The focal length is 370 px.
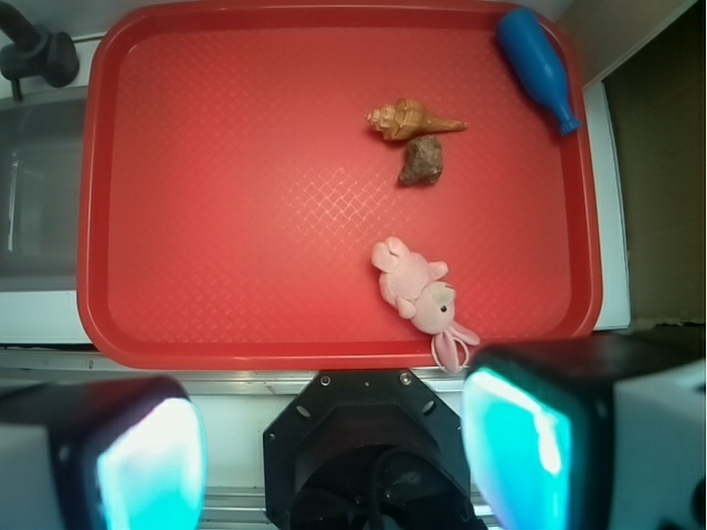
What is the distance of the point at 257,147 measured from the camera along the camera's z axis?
0.959ft

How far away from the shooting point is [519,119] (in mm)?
303

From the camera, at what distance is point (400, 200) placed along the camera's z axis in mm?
294

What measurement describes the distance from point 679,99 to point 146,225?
42.0 centimetres

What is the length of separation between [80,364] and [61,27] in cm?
29.3

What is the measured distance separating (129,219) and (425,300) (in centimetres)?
23.8

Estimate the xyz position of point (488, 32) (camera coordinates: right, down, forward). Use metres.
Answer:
(0.136, -0.211, 0.307)

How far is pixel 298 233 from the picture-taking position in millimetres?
289

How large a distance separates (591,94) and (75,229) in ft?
1.508

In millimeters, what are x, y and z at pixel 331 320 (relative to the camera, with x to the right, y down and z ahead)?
(-3, 39, 285)

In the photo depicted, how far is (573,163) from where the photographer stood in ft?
0.954

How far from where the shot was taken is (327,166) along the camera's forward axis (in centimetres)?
29.4

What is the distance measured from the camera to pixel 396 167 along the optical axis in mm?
296

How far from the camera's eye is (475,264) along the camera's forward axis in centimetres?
29.3

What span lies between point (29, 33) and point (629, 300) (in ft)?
1.795

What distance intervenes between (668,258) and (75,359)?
0.475m

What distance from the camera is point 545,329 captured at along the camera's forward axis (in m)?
0.292

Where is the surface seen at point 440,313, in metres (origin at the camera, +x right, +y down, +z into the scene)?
(0.075, 0.031, 0.260)
